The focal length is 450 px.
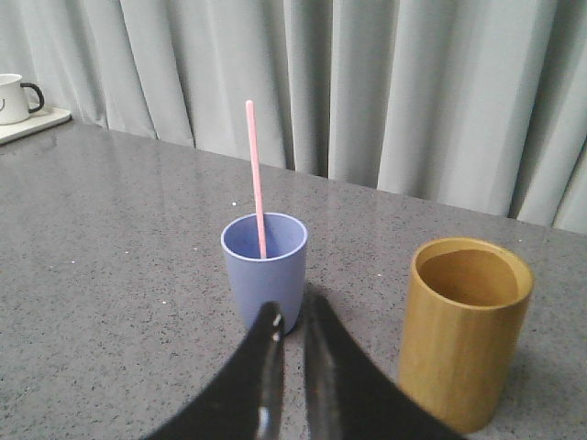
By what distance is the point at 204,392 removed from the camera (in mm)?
73

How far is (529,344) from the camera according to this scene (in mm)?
424

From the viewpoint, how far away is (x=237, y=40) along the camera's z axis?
2.263 feet

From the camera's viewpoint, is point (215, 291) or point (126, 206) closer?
point (215, 291)

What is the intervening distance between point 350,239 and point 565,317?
9.61 inches

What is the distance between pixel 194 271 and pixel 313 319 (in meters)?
0.451

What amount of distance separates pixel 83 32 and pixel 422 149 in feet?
2.255

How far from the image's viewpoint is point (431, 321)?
30.3cm

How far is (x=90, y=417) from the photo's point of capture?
0.369m

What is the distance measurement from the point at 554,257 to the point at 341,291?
0.854 ft

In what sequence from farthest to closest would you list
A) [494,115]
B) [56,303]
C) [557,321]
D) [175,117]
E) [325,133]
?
[175,117]
[325,133]
[494,115]
[56,303]
[557,321]

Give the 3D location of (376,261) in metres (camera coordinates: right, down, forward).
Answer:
(0.103, 0.063, 0.541)

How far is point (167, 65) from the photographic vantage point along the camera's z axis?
787mm

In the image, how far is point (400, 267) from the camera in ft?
1.734

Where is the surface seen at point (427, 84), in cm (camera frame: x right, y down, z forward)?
(18.5, -16.8, 61.1)

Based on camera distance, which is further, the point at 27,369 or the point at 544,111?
the point at 544,111

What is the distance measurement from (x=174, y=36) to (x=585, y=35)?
23.60 inches

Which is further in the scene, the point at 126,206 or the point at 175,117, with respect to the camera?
the point at 175,117

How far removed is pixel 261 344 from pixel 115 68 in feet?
2.869

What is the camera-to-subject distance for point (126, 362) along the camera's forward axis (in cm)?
41.6

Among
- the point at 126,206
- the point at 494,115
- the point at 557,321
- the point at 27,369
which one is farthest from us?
the point at 126,206

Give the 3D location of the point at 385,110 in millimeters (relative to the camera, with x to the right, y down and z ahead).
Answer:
(140, -146, 670)

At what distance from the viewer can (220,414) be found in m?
0.066
